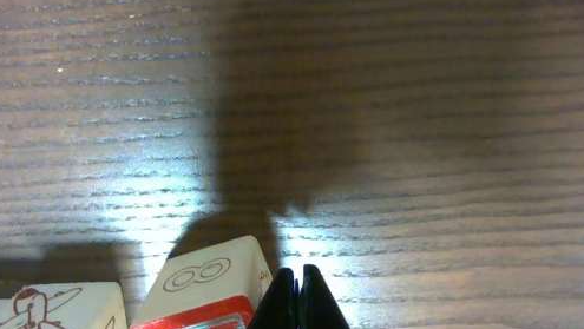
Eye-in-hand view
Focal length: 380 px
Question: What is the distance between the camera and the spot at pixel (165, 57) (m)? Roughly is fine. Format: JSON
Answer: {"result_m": 0.10}

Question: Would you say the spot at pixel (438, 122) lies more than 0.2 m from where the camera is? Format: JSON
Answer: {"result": false}

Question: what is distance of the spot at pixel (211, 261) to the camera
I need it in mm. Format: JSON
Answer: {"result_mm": 109}

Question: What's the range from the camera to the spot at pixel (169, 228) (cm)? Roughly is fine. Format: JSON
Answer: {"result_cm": 11}

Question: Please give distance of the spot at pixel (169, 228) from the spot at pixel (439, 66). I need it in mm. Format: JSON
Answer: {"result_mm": 90}

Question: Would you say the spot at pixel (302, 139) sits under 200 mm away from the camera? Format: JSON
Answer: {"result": true}

